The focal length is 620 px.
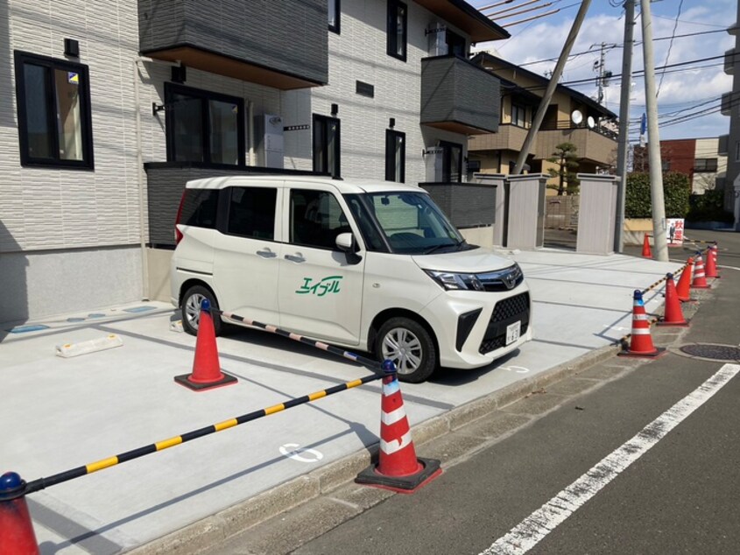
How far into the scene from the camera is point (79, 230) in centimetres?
894

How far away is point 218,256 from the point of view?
715 centimetres

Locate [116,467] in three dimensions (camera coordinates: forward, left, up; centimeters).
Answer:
(409, 169, -126)

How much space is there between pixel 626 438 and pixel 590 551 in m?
1.84

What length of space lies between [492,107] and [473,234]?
419cm

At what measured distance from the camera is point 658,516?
358cm

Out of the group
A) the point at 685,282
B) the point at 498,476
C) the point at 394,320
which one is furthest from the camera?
the point at 685,282

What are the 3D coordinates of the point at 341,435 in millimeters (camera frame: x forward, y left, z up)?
(4645, 211, -1191)

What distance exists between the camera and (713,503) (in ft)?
12.3

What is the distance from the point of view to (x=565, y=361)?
6909mm

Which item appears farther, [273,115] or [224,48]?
[273,115]

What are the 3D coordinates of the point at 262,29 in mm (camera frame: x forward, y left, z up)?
(10353, 1809, 4169)

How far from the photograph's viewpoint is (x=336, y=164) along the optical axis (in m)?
14.1

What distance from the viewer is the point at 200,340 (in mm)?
5564

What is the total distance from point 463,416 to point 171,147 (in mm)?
7146

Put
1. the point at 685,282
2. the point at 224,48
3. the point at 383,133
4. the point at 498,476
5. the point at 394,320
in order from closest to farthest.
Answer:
the point at 498,476, the point at 394,320, the point at 224,48, the point at 685,282, the point at 383,133

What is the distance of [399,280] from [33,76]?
602 centimetres

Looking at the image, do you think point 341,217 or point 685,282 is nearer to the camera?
point 341,217

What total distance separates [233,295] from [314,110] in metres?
7.35

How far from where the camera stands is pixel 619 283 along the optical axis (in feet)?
42.4

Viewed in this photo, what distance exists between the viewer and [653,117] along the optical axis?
648 inches

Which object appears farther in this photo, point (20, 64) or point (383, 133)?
point (383, 133)

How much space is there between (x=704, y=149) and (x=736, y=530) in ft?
236
